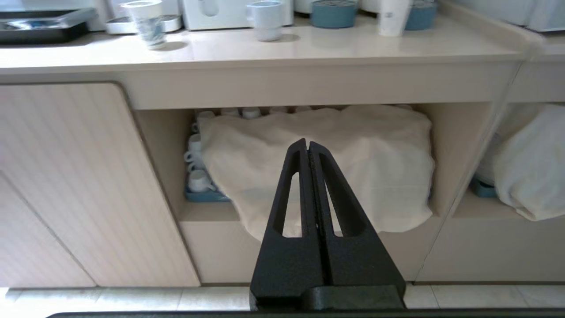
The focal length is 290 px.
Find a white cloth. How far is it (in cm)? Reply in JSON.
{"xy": [373, 136], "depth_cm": 83.7}
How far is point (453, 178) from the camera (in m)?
0.794
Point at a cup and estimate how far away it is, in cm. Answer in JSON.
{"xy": [265, 14], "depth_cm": 62.9}
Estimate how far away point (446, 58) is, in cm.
56.7
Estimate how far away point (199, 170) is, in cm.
93.7
